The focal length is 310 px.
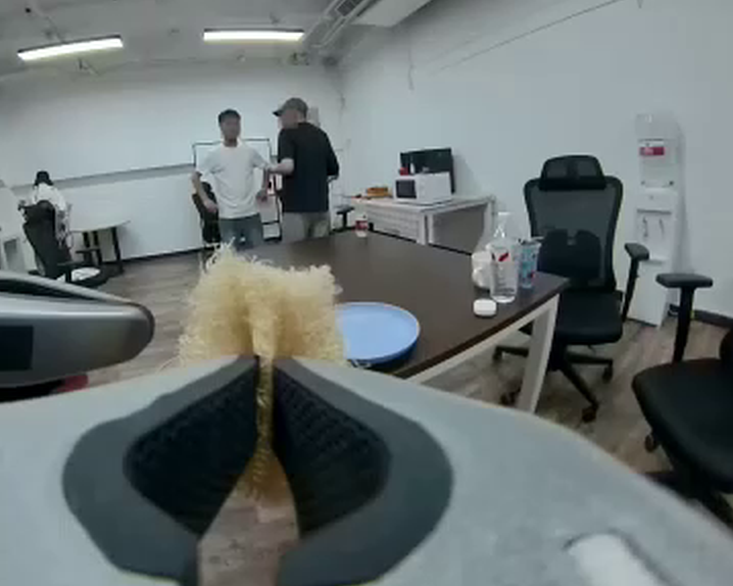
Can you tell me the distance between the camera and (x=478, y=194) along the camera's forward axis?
11.434 ft

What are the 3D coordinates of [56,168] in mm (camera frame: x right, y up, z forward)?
(-4448, 1589, 2744)

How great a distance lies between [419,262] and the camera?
1.268 m

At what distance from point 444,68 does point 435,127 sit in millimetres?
753

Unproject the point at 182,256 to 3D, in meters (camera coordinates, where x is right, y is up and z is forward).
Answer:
(-2.838, 0.469, 4.270)

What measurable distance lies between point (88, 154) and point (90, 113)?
676mm

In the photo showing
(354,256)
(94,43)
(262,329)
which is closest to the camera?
(262,329)

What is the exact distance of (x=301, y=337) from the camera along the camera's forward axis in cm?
12.8

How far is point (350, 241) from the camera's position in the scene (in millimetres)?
1643

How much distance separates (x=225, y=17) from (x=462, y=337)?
4.854m

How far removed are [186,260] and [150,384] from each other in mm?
4803

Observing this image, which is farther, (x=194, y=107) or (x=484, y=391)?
(x=194, y=107)

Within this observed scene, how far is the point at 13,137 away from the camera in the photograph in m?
2.179

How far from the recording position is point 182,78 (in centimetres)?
349.3

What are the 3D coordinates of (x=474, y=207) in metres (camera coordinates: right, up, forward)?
(1.215, 0.881, 3.426)

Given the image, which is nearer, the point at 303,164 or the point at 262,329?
the point at 262,329

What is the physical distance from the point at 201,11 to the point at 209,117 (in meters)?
1.719

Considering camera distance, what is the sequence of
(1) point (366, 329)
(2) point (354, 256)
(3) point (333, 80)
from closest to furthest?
(1) point (366, 329) < (2) point (354, 256) < (3) point (333, 80)

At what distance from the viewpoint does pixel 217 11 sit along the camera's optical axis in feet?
8.754

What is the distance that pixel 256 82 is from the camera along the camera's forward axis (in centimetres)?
422.8

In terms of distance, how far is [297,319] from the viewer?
12.8cm

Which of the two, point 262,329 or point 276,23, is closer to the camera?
point 262,329

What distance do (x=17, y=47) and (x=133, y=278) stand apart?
3.756 m
